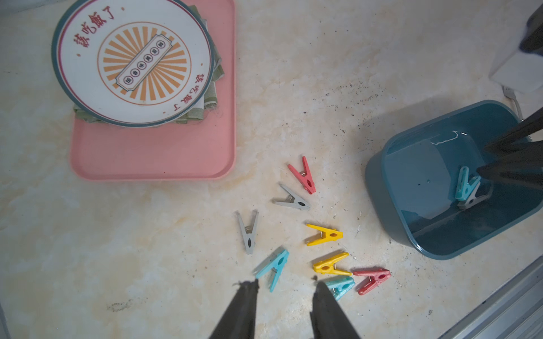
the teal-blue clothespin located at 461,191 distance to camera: 12 inches.
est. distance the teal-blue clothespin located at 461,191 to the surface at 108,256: 21 inches.
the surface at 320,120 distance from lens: 12 inches.
